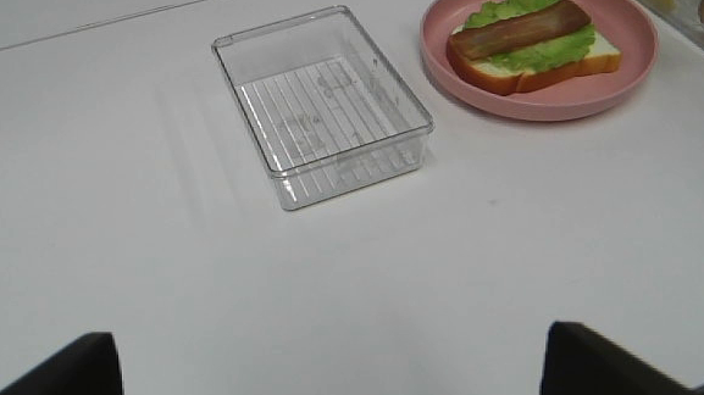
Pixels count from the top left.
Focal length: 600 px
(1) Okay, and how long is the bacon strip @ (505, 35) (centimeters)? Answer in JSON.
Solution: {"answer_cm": 12.6}
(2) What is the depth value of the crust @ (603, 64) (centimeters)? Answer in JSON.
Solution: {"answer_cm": 54.1}
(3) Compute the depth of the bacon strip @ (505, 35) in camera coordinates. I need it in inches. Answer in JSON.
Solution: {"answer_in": 21.5}
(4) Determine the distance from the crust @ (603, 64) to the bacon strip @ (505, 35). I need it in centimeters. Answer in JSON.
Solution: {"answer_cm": 8.9}
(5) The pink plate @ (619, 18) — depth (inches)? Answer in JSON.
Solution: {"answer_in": 22.7}
